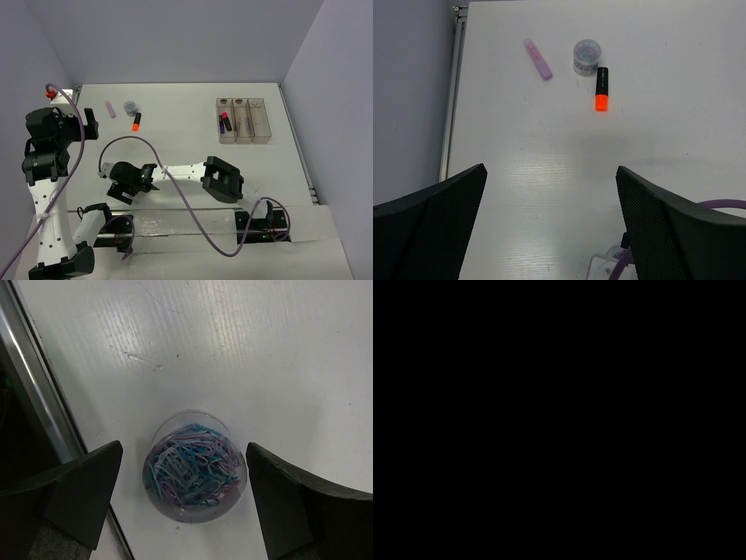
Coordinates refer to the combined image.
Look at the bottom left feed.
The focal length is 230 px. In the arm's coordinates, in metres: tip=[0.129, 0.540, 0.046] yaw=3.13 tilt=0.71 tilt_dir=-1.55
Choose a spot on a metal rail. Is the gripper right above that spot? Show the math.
Metal rail: at (35, 396)
Where the gripper would land: (182, 447)
Error right in the image ~ -0.106 m
Error up in the image ~ 0.033 m
Image right, in the arm's axes = (cos(yaw), sin(yaw)) = (cos(3.13), sin(3.13)) = (-1.000, 0.012)
Image up, in the arm's axes = (-sin(yaw), cos(yaw)) = (-0.012, -1.000)
Move = error right * image right + error up * image up = -0.106 * (-1.000, 0.012) + 0.033 * (-0.012, -1.000) = (0.106, -0.034) m
Goal = tip + move = (0.129, 0.540) + (0.106, -0.034) = (0.235, 0.506) m
Distance to move = sqrt(0.106**2 + (-0.034)**2) = 0.111 m
Lined up (within 0.02 m)? 0.111 >= 0.02, so no
